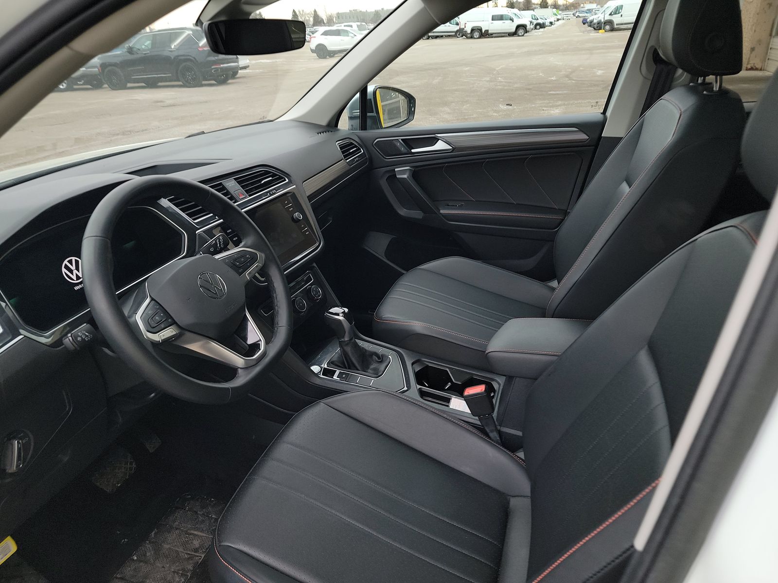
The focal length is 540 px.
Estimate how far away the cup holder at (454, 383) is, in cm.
118.5
